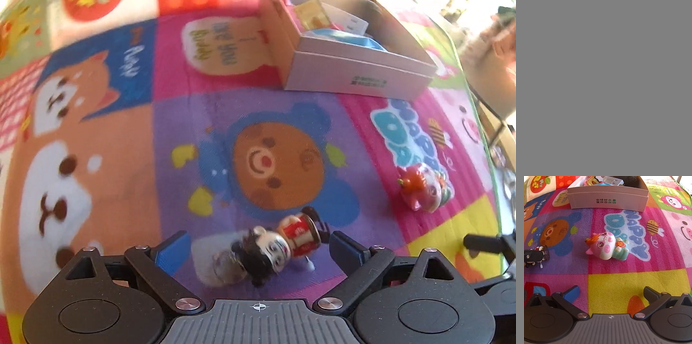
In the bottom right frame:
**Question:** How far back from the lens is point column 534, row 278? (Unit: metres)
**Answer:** Around 0.155 m

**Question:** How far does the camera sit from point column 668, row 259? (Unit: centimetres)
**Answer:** Around 16.8 cm

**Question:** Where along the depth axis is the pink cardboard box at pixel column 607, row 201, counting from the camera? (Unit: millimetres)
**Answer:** Around 207 mm

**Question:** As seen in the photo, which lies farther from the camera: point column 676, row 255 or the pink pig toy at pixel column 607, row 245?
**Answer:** Point column 676, row 255

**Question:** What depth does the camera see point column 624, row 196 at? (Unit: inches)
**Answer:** Around 7.5 in

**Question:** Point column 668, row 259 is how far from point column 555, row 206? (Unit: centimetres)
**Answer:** Around 34.4 cm

